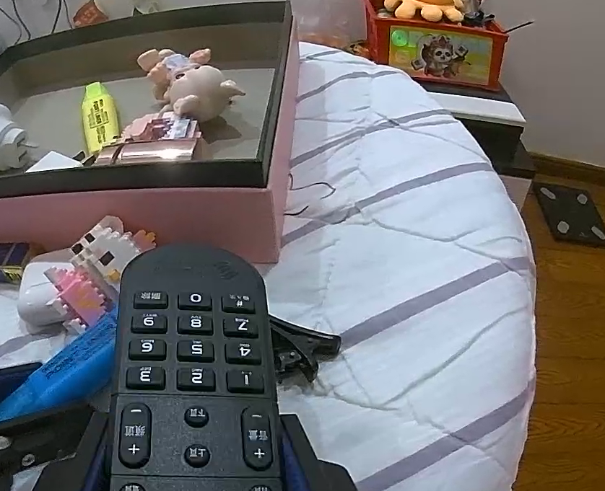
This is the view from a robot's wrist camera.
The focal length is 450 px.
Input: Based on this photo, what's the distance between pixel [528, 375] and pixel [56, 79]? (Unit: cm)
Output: 44.7 cm
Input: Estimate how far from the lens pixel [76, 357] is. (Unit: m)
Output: 0.152 m
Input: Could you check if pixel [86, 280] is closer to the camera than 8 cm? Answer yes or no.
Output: No
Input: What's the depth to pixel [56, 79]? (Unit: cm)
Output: 37.1 cm
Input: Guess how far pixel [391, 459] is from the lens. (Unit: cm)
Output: 14.8 cm
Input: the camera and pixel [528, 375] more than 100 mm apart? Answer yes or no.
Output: Yes
